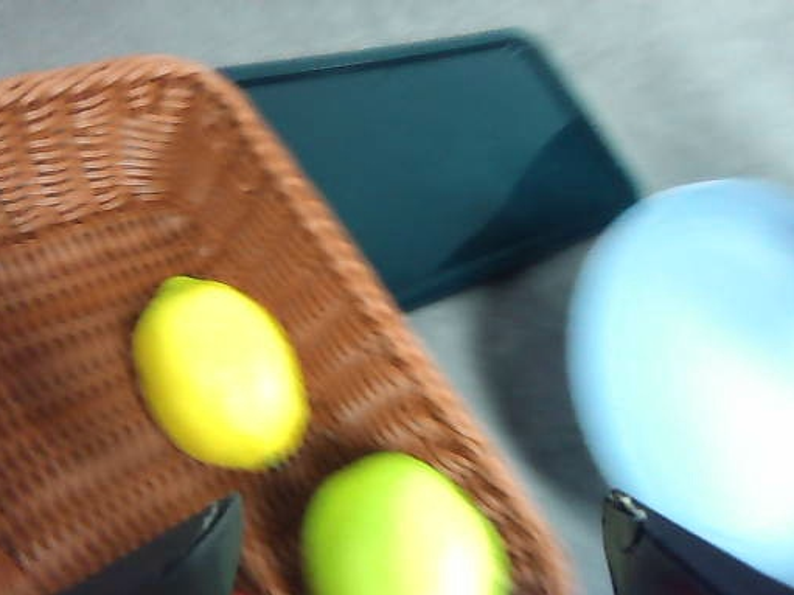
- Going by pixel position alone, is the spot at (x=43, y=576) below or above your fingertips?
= below
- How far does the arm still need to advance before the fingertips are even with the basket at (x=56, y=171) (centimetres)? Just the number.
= 19.3
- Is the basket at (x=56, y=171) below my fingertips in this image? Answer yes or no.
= no
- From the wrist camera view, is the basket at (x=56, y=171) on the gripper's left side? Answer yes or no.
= yes
